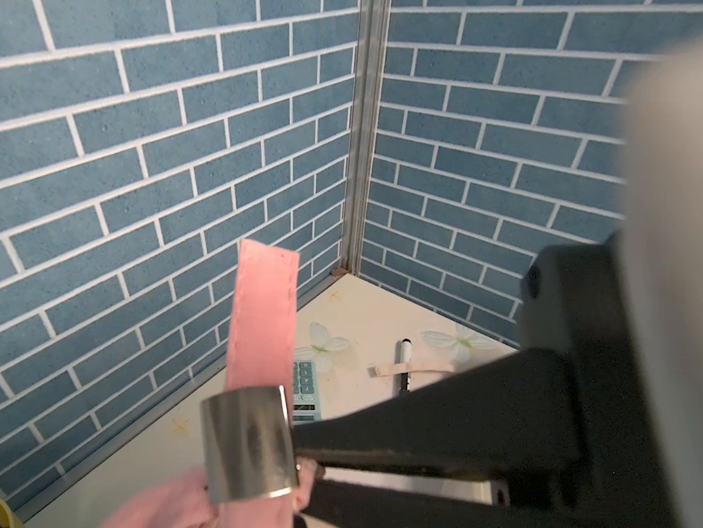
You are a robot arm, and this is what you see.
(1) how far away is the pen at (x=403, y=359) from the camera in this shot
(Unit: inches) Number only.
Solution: 25
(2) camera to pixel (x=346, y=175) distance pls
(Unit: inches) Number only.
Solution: 31
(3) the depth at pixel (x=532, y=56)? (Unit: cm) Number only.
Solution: 59
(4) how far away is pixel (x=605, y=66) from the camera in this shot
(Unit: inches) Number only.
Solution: 22
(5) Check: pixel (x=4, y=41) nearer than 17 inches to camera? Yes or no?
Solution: yes
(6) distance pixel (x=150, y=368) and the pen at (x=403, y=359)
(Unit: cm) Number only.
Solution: 40
